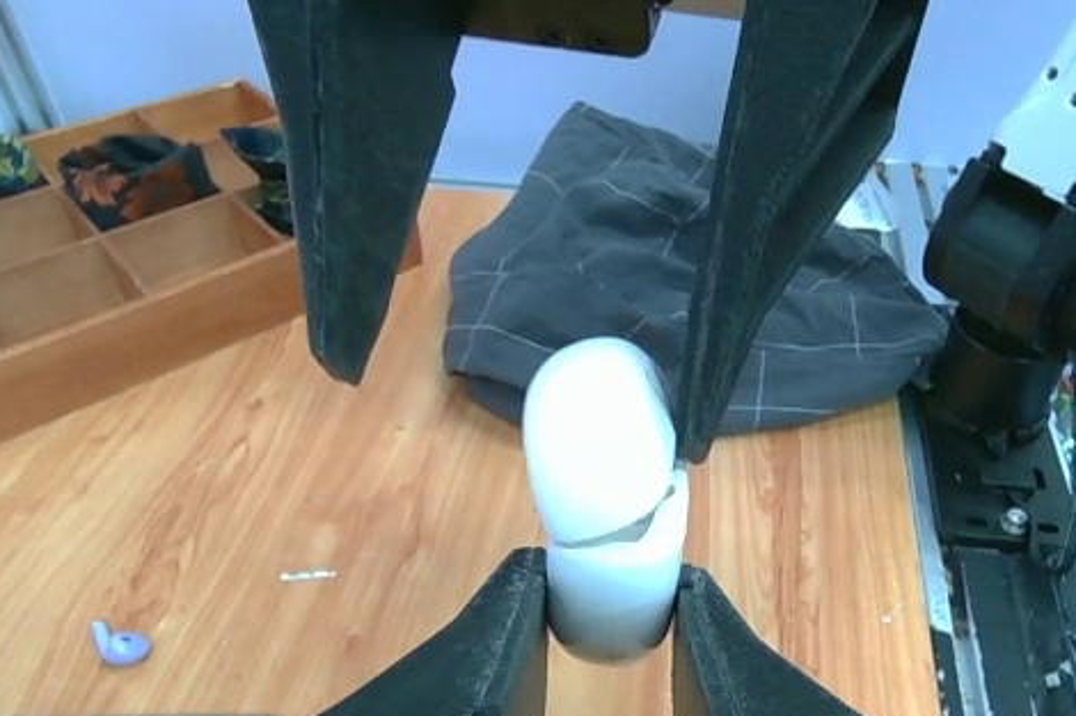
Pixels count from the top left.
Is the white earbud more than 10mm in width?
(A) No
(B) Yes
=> (B)
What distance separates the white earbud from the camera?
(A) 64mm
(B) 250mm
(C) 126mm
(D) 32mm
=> (C)
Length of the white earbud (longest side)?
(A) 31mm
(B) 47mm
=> (B)
